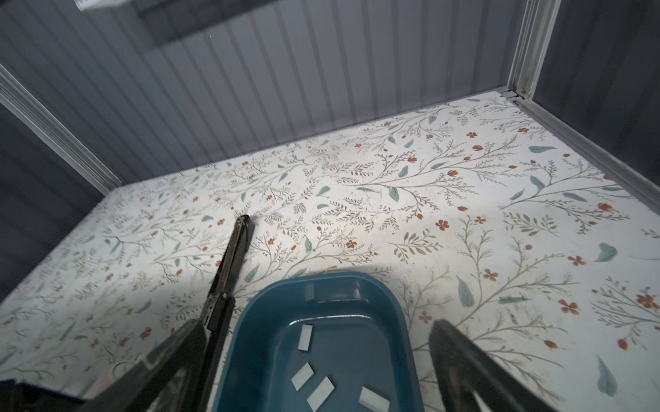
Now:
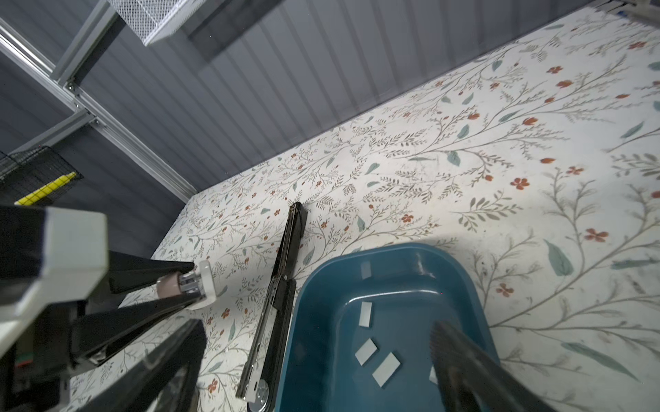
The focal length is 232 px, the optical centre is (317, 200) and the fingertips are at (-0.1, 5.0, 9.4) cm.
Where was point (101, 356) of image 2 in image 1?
out of view
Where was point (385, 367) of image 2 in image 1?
[319, 391]
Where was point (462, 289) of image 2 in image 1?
[393, 315]
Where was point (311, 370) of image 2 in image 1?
[244, 398]
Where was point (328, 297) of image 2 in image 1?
[270, 319]
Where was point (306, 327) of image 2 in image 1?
[244, 351]
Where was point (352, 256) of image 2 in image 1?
[298, 280]
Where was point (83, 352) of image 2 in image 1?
out of view
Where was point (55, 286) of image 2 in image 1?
out of view
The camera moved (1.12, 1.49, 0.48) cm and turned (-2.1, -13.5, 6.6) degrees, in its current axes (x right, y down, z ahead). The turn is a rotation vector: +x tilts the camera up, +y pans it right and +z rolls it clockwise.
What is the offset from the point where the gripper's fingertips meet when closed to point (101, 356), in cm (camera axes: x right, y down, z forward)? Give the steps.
Match in image 1: out of view, so can't triangulate
Depth by eye ≈ 16.8 cm
Right of the camera ≈ -15.7 cm
Down from the camera ≈ 10.7 cm
From the fingertips = (right, down, depth) - fingertips = (-15.7, 10.7, 16.8) - (-0.1, 5.0, 9.4) = (-15.6, 5.7, 7.4) cm
Between the fingers? no
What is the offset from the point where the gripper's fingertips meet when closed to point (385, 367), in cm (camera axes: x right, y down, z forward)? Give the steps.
Match in image 1: (319, 391)
Lens distortion: small, but non-square pixels can throw off triangulation
Depth by eye ≈ 21.8 cm
Right of the camera ≈ 6.4 cm
Down from the camera ≈ 14.8 cm
From the fingertips = (right, down, depth) - fingertips = (6.4, 14.8, 21.8) - (-0.1, 5.0, 9.4) = (6.5, 9.8, 12.4) cm
Between the fingers? no
